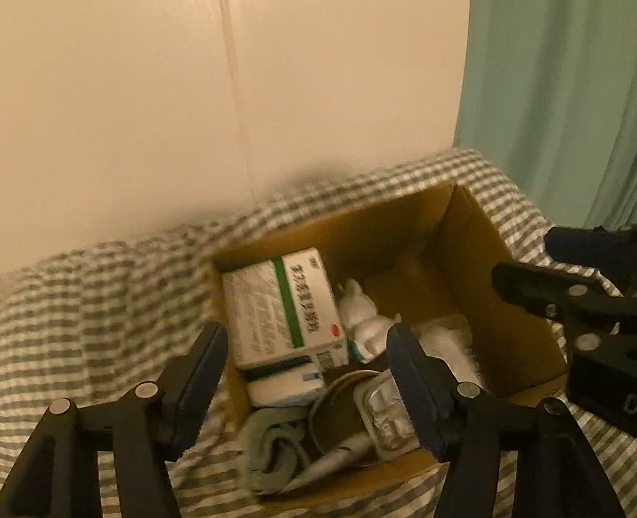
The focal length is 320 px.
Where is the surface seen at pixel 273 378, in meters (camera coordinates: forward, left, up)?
(0.198, 0.029, -0.080)

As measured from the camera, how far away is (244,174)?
1.204ft

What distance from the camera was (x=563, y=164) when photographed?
2.204 feet

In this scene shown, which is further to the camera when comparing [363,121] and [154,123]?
[363,121]

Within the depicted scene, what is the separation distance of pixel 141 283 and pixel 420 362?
1.031 feet

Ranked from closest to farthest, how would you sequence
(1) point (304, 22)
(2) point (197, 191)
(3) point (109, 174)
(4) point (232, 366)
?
(4) point (232, 366)
(1) point (304, 22)
(3) point (109, 174)
(2) point (197, 191)

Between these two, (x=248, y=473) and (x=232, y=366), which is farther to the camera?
(x=232, y=366)

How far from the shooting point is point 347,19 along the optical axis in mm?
271

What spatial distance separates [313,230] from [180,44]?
0.23m

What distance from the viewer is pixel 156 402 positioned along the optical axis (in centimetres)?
7.0

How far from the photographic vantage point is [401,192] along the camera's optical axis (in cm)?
35.8

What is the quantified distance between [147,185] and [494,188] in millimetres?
442

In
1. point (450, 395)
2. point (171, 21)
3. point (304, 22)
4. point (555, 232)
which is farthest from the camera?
point (304, 22)

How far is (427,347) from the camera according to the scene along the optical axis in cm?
20.5

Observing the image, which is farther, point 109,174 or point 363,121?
point 363,121

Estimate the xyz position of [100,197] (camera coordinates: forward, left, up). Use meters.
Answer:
(0.308, 0.260, 0.072)

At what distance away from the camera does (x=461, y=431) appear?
64mm

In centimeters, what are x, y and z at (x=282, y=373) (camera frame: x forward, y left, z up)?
(20.1, 2.4, -7.6)

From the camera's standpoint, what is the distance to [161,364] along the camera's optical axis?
27.3 cm

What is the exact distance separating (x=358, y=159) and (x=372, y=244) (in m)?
0.19

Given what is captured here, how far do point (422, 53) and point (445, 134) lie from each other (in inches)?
5.62

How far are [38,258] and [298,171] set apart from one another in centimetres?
39.4

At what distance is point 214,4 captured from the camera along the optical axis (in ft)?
0.71
